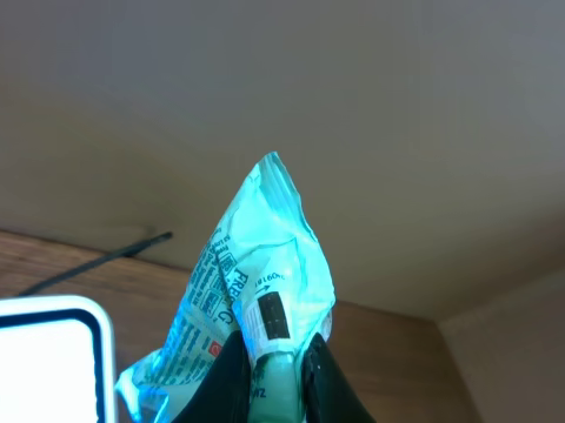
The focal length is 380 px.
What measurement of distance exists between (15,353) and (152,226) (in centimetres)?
14.8

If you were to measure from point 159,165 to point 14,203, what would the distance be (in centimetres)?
10.3

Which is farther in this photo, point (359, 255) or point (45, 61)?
point (359, 255)

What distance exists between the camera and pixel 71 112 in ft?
0.684

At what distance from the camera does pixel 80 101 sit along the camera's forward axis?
0.671 ft

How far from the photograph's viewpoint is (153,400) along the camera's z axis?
0.436 feet

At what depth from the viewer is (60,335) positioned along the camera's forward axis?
188 mm

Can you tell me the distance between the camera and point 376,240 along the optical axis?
415 mm

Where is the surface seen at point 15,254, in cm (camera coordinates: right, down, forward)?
(-19.6, 3.2, 27.7)

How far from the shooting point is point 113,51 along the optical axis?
0.611 feet

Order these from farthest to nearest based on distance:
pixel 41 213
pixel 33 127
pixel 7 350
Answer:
pixel 41 213
pixel 33 127
pixel 7 350

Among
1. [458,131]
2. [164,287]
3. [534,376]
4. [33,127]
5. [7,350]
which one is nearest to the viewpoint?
[7,350]

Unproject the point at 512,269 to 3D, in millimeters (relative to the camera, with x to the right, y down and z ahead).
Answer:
(361, 91, 599)

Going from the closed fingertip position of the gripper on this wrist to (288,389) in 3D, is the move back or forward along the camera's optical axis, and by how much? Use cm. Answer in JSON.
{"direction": "back", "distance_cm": 1.9}

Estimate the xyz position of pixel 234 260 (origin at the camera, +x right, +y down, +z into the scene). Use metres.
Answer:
(-0.013, 0.013, 0.105)

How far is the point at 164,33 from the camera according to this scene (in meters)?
0.184

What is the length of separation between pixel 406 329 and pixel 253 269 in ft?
2.185

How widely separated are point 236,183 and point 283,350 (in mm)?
215

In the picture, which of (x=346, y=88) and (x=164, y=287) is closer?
(x=346, y=88)

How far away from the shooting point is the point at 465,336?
747 mm

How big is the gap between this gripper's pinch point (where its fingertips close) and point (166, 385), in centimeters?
5.6

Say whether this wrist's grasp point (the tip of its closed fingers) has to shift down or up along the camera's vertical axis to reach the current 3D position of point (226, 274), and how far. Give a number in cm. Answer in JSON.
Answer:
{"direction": "up", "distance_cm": 1.7}

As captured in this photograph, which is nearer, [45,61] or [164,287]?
[45,61]

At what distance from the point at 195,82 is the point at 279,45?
0.050m

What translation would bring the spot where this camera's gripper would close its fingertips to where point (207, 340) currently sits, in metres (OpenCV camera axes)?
(-0.021, 0.004, 0.019)

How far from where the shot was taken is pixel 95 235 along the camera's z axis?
30.2 cm

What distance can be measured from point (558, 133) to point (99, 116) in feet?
1.165
